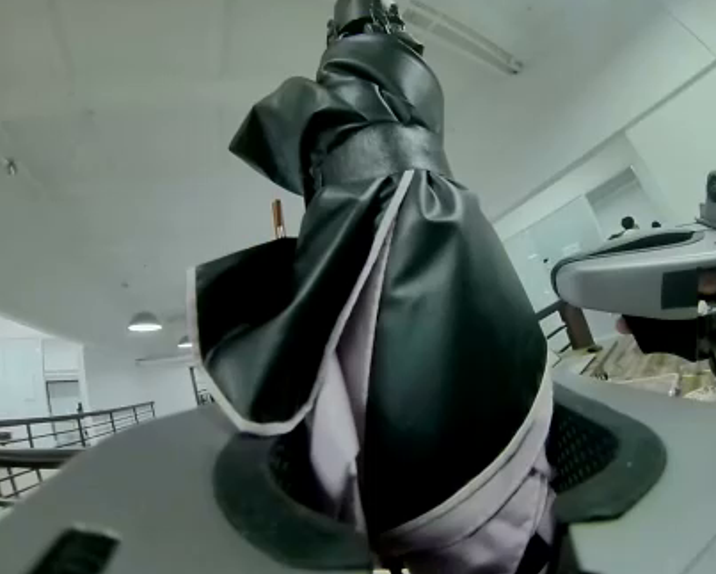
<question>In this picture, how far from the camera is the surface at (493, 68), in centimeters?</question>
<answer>194.7 cm</answer>
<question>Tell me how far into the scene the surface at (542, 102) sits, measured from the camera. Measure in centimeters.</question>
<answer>184.6 cm</answer>
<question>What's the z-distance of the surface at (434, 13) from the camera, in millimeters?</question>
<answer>1427 mm</answer>
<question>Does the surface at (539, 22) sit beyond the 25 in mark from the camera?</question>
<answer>yes</answer>
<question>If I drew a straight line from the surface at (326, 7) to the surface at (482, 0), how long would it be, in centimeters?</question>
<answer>132.7 cm</answer>
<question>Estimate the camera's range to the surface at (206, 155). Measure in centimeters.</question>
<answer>285.5 cm</answer>
